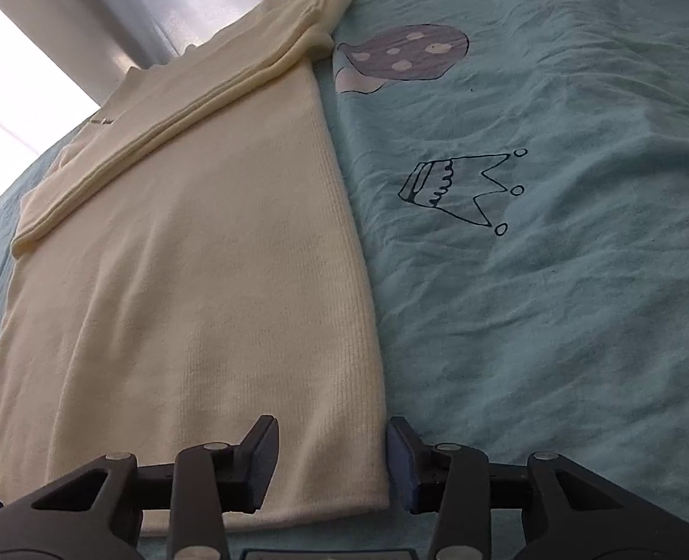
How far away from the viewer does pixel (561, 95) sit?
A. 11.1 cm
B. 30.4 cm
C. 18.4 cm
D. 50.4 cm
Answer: C.
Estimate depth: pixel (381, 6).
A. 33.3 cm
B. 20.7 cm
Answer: A.
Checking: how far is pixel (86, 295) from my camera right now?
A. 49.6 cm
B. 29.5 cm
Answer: B.
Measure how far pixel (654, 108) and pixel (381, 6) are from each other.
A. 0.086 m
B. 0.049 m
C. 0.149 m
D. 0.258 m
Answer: D.
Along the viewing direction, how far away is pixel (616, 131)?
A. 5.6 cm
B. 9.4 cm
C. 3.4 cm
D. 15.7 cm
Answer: D.
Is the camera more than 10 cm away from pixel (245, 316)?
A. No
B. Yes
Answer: B.
